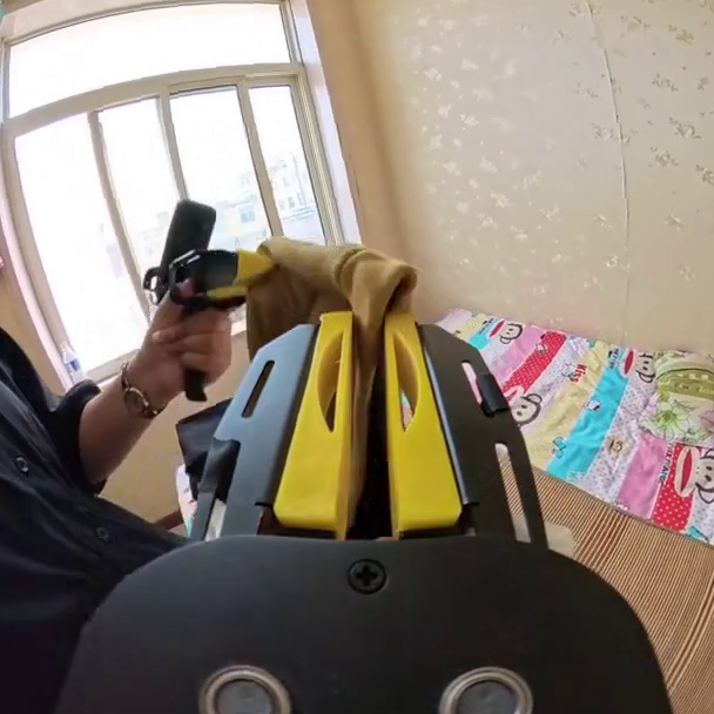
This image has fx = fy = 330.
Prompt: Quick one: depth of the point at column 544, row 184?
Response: 1192 millimeters

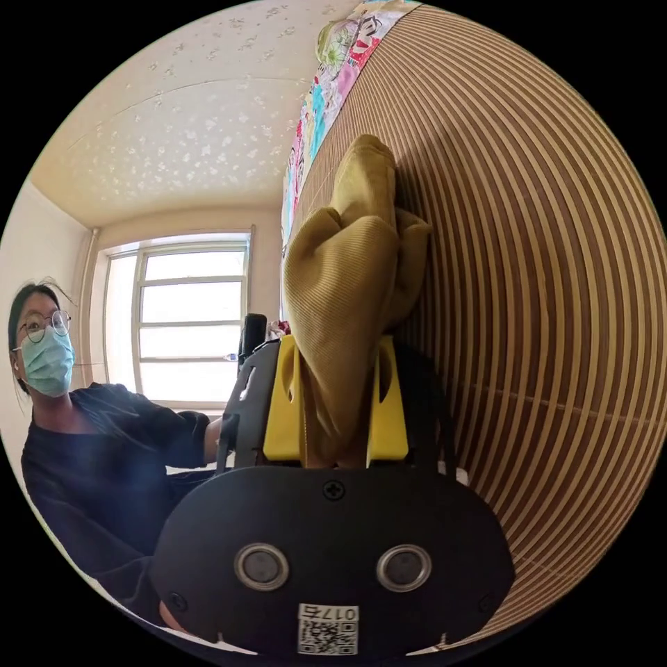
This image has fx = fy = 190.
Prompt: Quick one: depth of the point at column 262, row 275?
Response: 1759 millimeters

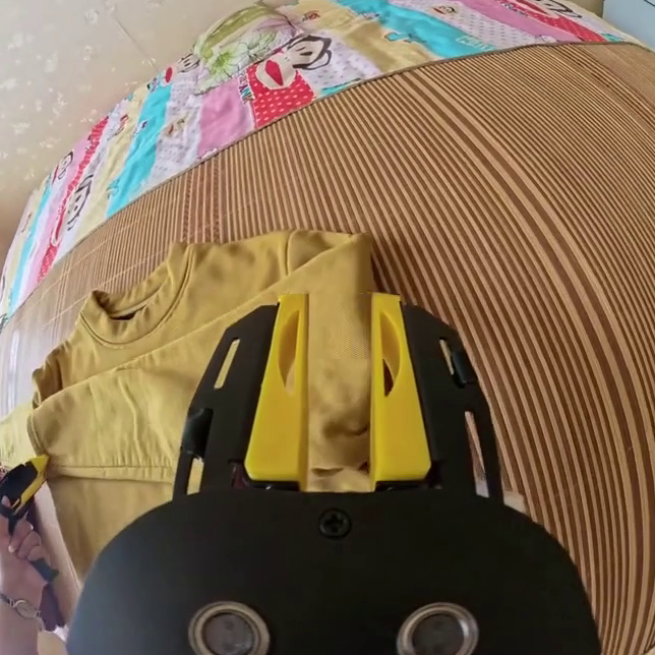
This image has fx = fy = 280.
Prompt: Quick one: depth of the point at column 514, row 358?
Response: 196 millimeters

